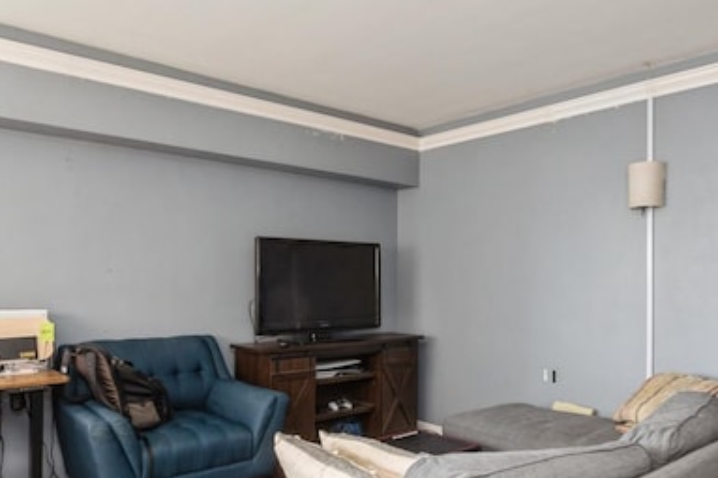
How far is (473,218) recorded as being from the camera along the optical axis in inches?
181

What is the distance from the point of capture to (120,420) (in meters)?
2.98

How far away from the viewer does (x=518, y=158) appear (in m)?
4.28

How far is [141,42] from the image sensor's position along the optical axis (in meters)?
3.42

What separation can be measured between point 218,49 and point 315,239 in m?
1.70

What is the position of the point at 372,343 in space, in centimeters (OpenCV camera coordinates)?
(11, 78, 448)

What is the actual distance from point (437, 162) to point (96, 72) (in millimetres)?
2533

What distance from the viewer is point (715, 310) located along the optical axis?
3.15 meters

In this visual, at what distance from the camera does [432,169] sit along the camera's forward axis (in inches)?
196

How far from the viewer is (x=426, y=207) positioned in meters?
5.02

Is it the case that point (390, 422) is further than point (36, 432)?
Yes

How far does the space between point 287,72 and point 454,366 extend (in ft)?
8.20

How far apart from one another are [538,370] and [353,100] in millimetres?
2282

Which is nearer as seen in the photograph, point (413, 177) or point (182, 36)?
point (182, 36)

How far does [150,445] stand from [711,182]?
3235 millimetres

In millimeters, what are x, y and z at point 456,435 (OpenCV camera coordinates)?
(561, 1120, 3397)

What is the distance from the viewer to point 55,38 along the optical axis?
3387 millimetres

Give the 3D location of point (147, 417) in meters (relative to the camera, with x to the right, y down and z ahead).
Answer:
(-1.06, 0.90, 3.17)

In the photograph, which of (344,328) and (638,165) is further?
(344,328)

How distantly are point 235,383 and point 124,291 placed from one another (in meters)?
0.89

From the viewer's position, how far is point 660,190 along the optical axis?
11.1 ft

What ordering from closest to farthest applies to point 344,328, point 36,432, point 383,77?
point 36,432 < point 383,77 < point 344,328

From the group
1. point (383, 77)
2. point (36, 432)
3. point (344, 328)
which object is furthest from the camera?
point (344, 328)
